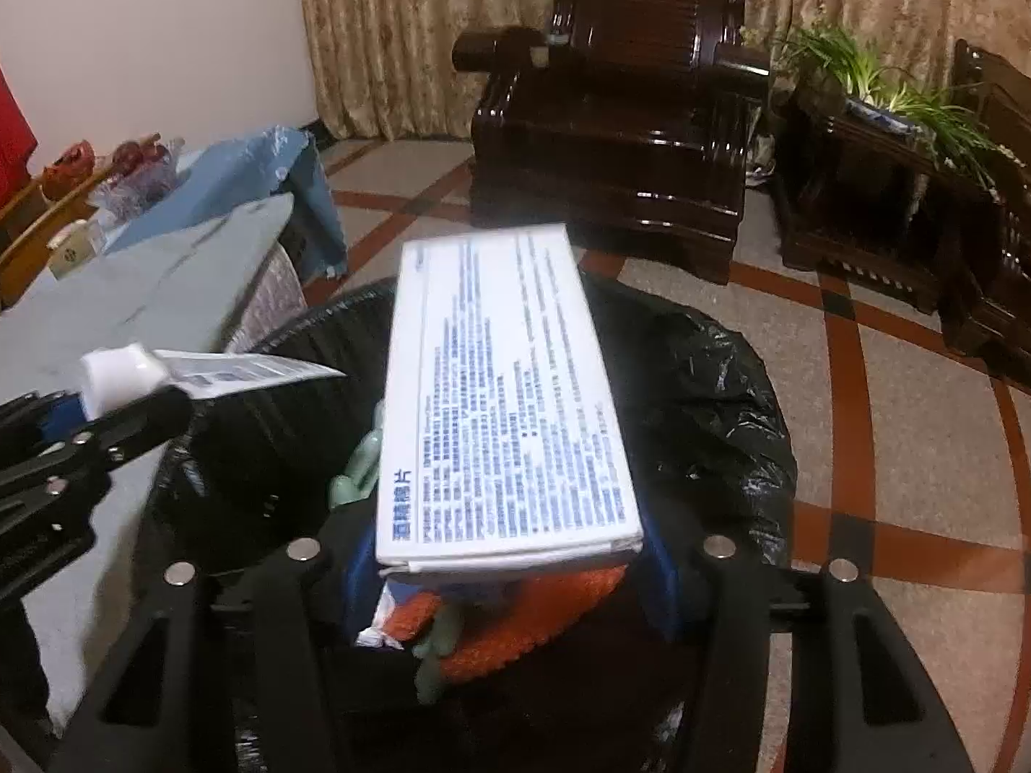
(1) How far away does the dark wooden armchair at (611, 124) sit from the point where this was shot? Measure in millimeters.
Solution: Roughly 1072 millimeters
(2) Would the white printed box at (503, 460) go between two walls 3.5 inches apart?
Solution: Yes
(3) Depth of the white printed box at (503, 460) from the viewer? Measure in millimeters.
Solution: Roughly 95 millimeters
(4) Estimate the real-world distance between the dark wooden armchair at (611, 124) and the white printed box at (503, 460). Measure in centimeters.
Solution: Roughly 119.6 centimeters
